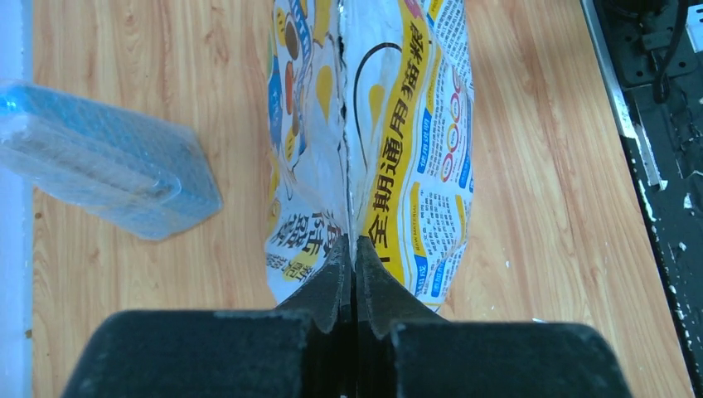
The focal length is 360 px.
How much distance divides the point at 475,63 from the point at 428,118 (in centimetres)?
26.0

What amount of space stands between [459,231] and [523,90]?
243mm

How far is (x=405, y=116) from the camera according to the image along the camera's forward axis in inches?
6.58

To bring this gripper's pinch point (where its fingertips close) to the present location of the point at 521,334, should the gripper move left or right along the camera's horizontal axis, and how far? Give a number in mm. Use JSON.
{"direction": "right", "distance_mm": 17}

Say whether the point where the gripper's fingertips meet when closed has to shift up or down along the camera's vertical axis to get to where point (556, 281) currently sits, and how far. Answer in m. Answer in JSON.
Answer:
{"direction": "down", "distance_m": 0.062}

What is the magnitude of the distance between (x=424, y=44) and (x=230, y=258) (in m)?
0.33

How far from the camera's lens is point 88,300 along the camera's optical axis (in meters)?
0.43

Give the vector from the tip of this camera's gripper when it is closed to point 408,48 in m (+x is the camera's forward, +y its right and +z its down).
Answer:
(0.012, 0.024, -0.087)

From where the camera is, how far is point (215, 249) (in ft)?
1.37

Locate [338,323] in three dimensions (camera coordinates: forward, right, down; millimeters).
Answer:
(68, -4, 23)

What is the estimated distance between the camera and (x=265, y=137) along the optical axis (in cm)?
42.8

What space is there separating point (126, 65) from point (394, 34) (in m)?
0.47

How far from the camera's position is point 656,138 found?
14.31 inches

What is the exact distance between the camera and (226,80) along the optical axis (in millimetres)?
448

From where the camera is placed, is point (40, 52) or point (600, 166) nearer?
point (600, 166)

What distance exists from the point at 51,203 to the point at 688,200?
733 millimetres

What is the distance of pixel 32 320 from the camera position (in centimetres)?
43.9

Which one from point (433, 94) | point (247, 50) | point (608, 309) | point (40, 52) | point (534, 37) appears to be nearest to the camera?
point (433, 94)

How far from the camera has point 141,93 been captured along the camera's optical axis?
0.46 metres

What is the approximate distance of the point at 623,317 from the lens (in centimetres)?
34.4

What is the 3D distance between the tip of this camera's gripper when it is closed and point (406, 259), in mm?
37

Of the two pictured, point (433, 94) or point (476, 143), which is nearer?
point (433, 94)

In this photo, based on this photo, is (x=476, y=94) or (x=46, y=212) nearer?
(x=476, y=94)

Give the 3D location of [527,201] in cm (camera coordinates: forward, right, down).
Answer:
(37.4, 17.7, -0.1)

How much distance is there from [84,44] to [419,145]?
0.54 meters

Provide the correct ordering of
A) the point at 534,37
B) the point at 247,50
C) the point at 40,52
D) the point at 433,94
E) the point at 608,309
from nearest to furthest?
the point at 433,94
the point at 608,309
the point at 534,37
the point at 247,50
the point at 40,52

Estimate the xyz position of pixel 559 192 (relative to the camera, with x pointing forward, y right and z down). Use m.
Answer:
(0.370, 0.209, -0.010)
